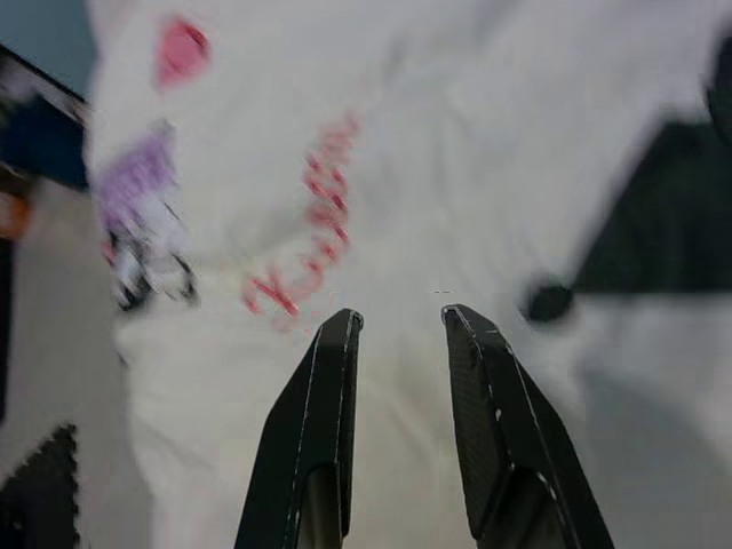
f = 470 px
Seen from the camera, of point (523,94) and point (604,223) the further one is point (523,94).
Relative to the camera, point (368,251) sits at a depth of 0.214 metres.
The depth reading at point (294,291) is 0.233 metres.
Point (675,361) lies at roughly 0.132 metres from the camera.
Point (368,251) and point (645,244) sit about 0.110 metres from each other.
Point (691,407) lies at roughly 0.127 metres from the camera.
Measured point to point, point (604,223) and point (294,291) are 0.141 metres apart.
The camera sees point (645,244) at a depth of 0.146 metres.
